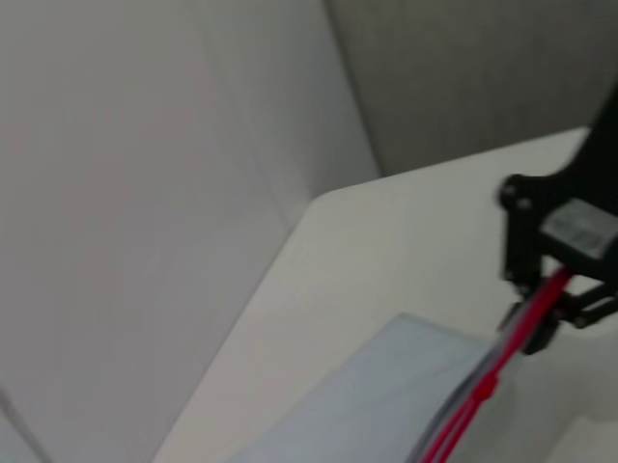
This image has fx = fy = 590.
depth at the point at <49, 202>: 417 millimetres
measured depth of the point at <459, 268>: 500 millimetres
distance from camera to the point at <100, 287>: 450 millimetres
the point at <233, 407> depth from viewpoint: 483 millimetres
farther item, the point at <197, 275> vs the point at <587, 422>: the point at <197, 275>
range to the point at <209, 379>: 529 millimetres
